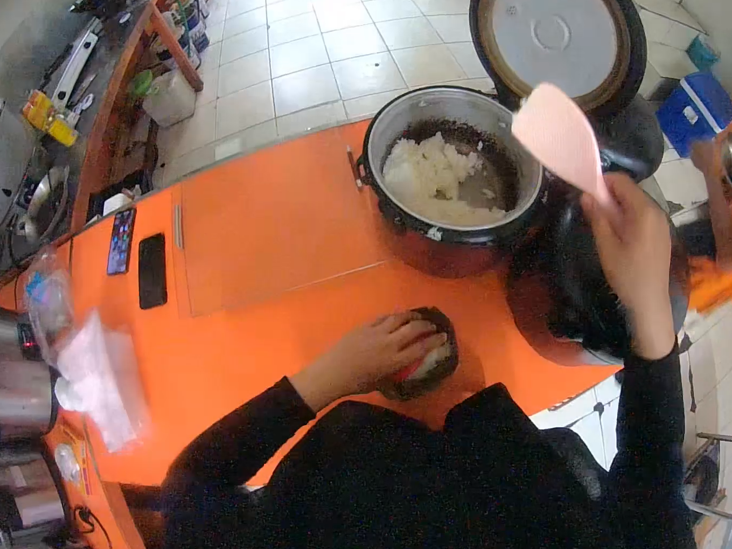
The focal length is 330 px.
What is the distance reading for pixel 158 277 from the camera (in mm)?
621

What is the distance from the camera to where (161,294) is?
23.92 inches

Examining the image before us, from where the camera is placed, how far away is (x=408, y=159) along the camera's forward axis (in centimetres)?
51.2

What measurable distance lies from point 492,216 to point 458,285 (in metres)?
0.115

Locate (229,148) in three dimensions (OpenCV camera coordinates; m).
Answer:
(-0.332, -0.302, 0.711)

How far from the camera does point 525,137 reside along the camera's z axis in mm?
262

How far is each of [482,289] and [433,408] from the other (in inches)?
7.70

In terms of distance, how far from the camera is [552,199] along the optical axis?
39.0 cm

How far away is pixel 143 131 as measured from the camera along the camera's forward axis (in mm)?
1574

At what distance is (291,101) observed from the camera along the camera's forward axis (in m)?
1.709

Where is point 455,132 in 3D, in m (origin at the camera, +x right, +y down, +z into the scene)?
(0.152, -0.241, 0.513)

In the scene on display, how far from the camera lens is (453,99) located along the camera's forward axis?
452mm

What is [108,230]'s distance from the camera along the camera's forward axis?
2.166 feet

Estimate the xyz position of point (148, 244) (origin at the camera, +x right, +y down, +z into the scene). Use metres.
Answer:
(-0.502, -0.065, 0.640)

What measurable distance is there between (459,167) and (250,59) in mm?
2126
